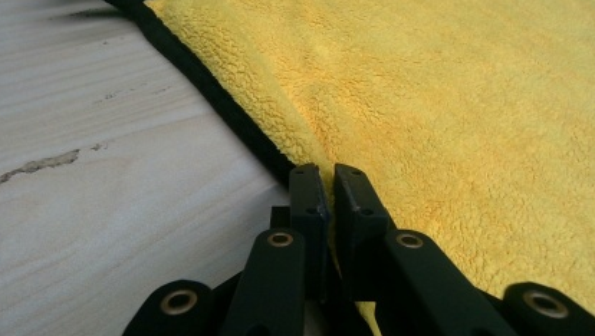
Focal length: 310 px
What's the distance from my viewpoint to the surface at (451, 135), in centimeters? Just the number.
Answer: 14.6
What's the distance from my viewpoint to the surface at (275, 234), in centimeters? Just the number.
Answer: 7.1
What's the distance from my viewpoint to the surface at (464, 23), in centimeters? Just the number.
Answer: 19.4
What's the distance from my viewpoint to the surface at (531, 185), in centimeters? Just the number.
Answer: 13.8
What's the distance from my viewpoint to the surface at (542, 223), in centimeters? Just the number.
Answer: 12.8
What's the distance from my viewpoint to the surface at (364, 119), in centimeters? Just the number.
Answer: 14.2
